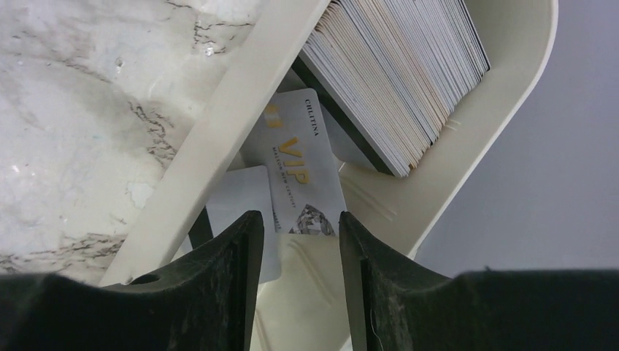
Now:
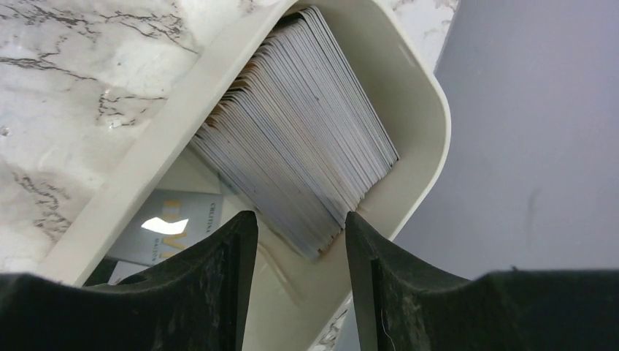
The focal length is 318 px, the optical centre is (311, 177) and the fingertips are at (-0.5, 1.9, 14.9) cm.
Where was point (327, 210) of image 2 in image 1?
[419, 122]
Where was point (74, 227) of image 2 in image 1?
[177, 159]
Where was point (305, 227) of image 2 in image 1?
[399, 139]
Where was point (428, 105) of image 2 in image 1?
[531, 5]
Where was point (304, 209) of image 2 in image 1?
[398, 120]
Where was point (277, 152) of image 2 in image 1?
[375, 58]
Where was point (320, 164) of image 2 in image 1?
[414, 72]
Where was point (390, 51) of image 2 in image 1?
out of view
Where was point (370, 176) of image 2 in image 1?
[461, 87]
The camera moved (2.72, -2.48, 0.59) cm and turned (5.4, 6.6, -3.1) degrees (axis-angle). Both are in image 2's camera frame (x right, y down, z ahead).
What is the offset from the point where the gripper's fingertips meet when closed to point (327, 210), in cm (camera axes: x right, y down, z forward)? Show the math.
Match in image 1: (419, 122)
Lens distortion: small
With the camera's turn undone = (419, 122) rotated by (-5.4, -6.6, 3.1) degrees = (380, 158)
Parallax in x = 380 - 327 = 53 px
Pixels from centre = 380 - 311 = 69 px
Depth = (focal length × move right - pixels from centre × move ahead) / parallax = (318 × 2.72 - 69 × 0.59) / 53 = (864.96 - 40.71) / 53 = 824.25 / 53 = 15.6 cm
Right of the camera = (x - centre x) × depth / focal length = (327 - 311) × 15.6 / 318 = 0.8 cm
Down from the camera = (y - centre y) × depth / focal length = (210 - 177) × 15.6 / 318 = 1.6 cm
From the fingertips = (right, down, depth) - fingertips = (0.8, 1.6, 15.6) - (-0.5, 1.9, 14.9) = (1.3, -0.3, 0.7) cm
If I closed now, would that point be between the fingertips? maybe
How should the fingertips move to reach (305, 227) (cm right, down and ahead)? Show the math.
Match in image 1: (399, 139)
Lens distortion: small
With the camera's turn undone = (399, 139) rotated by (-5.4, -6.6, 3.1) degrees = (361, 173)
Parallax in x = 361 - 305 = 56 px
Pixels from centre = 361 - 311 = 50 px
Depth = (focal length × move right - pixels from centre × move ahead) / parallax = (318 × 2.72 - 50 × 0.59) / 56 = (864.96 - 29.5) / 56 = 835.46 / 56 = 14.9 cm
Right of the camera = (x - centre x) × depth / focal length = (305 - 311) × 14.9 / 318 = -0.3 cm
Down from the camera = (y - centre y) × depth / focal length = (227 - 177) × 14.9 / 318 = 2.3 cm
From the fingertips = (right, down, depth) - fingertips = (-0.3, 2.3, 14.9) - (-0.5, 1.9, 14.9) = (0.2, 0.4, 0.0) cm
If I closed now, would that point be between the fingertips? yes
